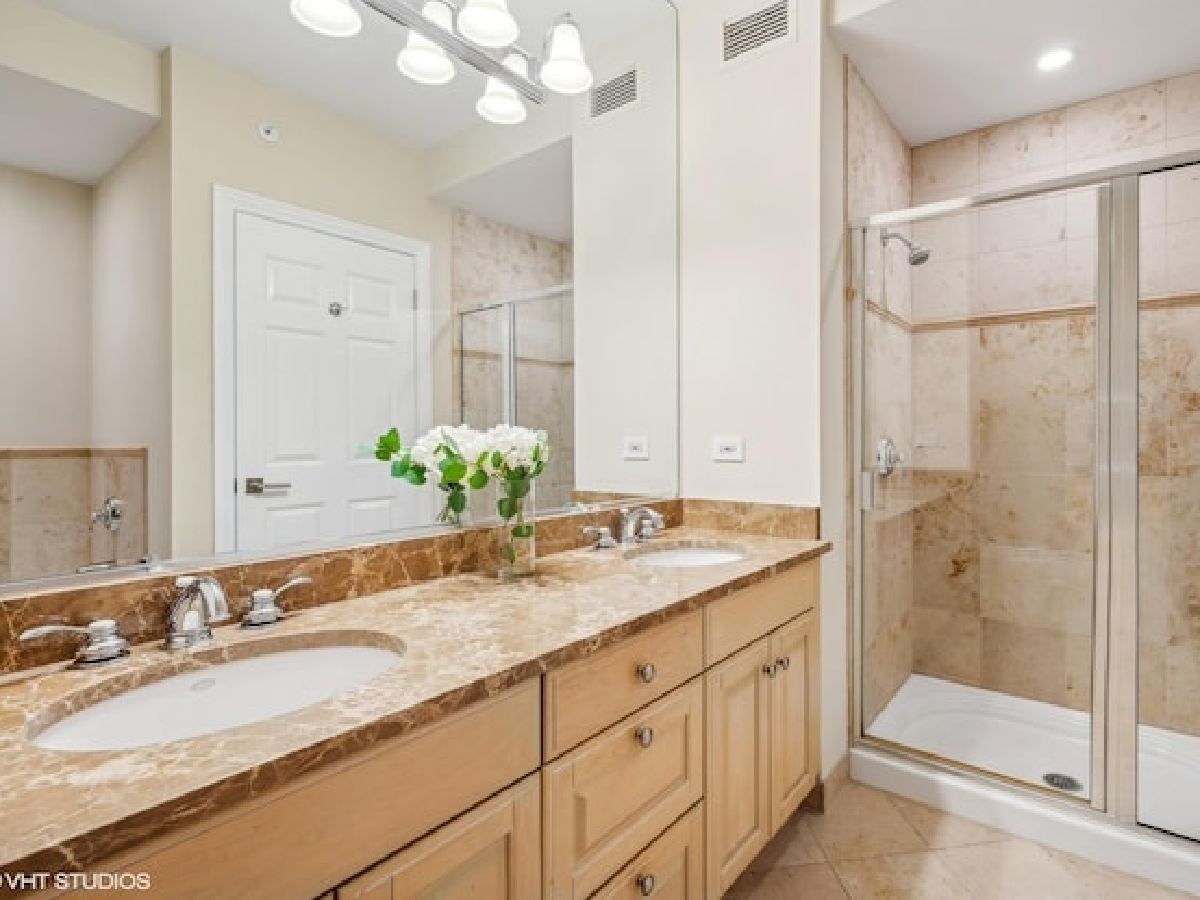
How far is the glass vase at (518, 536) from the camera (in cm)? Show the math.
Edges: (532, 481), (532, 575)
True size ≈ 22.3 cm
Size in the image = 575 - 481 = 94 px
Focal length ≈ 610 px
Distance = focal length · true size / size in the image = 610 · 22.3 / 94 = 144.7 cm
